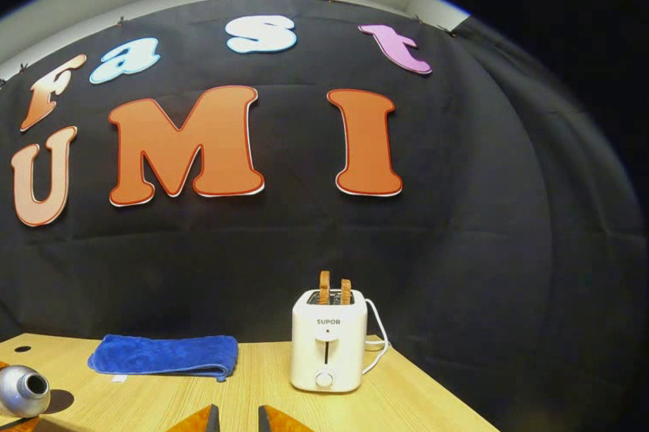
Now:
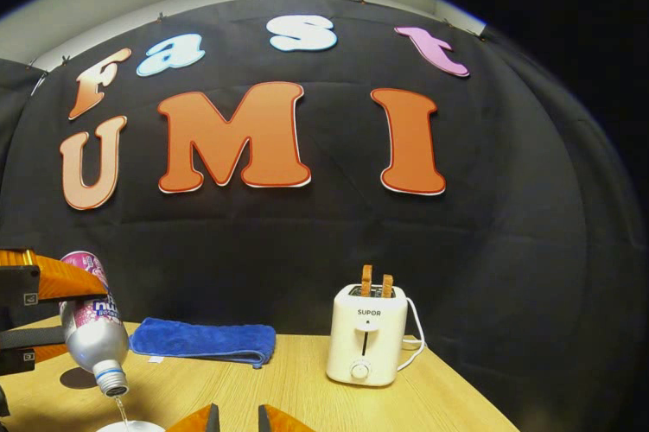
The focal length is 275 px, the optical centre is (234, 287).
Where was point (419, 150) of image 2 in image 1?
[375, 151]
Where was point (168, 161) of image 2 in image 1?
[119, 172]
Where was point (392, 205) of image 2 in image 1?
[348, 208]
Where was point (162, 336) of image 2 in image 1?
[123, 354]
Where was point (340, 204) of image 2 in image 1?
[294, 210]
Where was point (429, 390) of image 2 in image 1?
[396, 391]
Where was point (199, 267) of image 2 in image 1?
[154, 280]
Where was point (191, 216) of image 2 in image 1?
[144, 229]
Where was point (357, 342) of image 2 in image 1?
[318, 351]
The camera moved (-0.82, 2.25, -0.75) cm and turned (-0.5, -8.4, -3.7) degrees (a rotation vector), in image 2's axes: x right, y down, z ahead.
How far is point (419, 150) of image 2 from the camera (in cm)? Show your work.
Same point in image 1: (375, 151)
Lens distortion: too large to triangulate
Depth ~ 41.5 cm
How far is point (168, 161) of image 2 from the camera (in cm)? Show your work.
Same point in image 1: (119, 172)
Lens distortion: too large to triangulate
Depth ~ 59.6 cm
